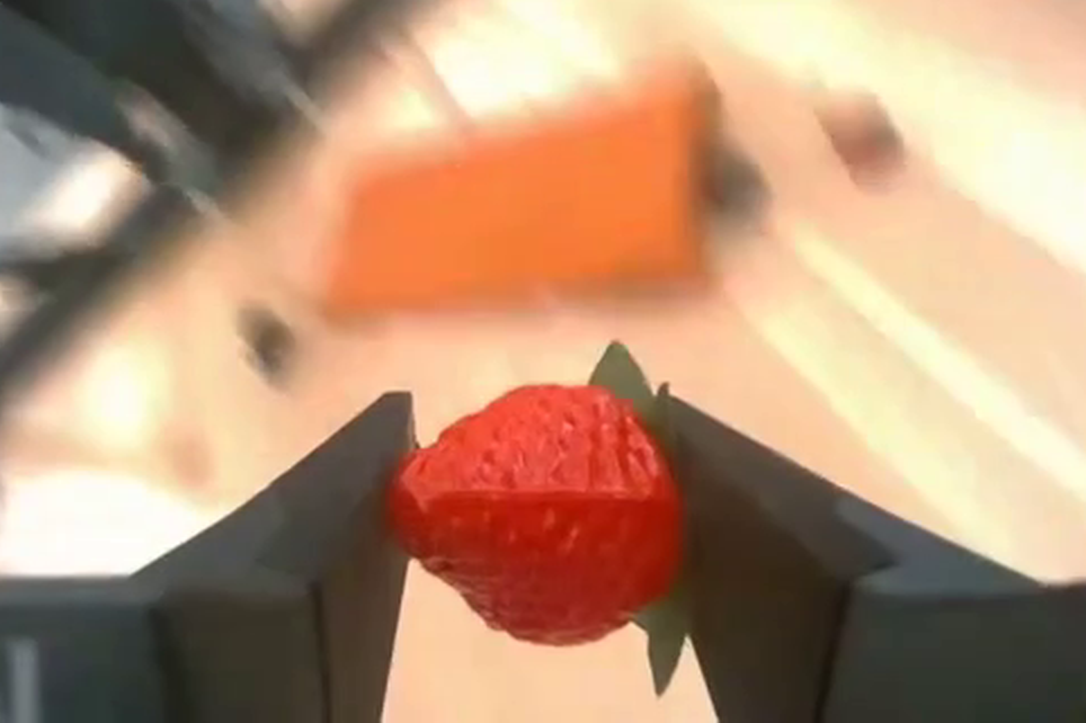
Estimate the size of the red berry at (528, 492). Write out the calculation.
Real size ~ 2.9 cm
Opposite edges: (476, 414), (618, 626)
Apparent size = sqrt((618 - 476)**2 + (626 - 414)**2) = 255 px
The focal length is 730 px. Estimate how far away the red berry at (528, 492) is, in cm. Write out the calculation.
Depth = focal length * real size / apparent size = 730 * 2.9 / 255 = 8.3 cm
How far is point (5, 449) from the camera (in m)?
0.594
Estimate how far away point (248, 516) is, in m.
0.066
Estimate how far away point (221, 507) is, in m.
0.429
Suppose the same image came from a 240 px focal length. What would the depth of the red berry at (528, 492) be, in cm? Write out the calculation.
Depth = focal length * real size / apparent size = 240 * 2.9 / 255 = 2.7 cm
